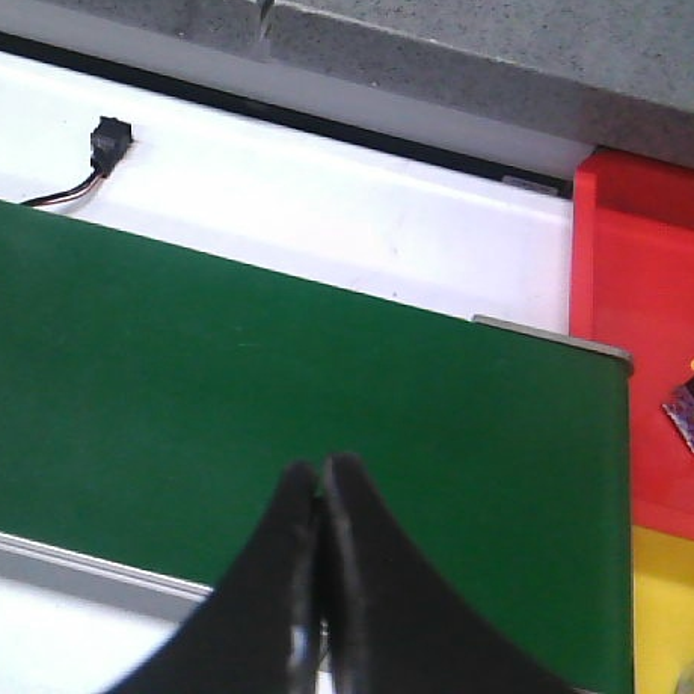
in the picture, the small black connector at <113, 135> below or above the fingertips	above
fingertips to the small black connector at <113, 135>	left 133 millimetres; up 12 millimetres; forward 383 millimetres
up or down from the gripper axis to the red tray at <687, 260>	down
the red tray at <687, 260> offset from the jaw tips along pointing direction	371 millimetres
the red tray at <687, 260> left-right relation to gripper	right
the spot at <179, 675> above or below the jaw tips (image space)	below
